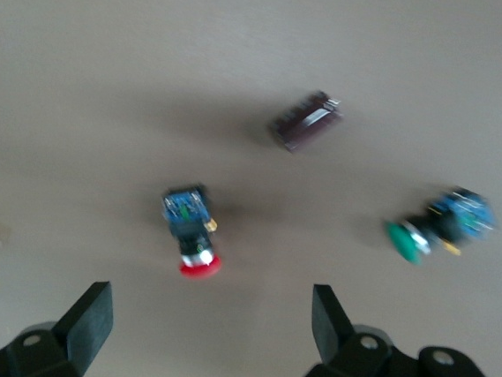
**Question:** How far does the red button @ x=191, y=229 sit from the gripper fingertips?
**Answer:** roughly 137 mm

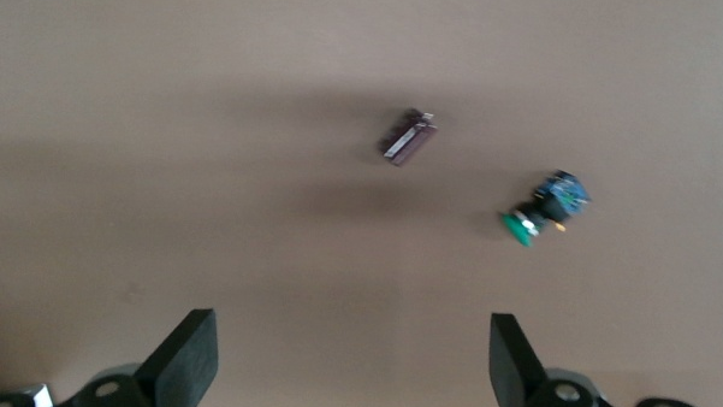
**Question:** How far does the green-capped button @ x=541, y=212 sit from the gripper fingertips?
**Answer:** roughly 325 mm

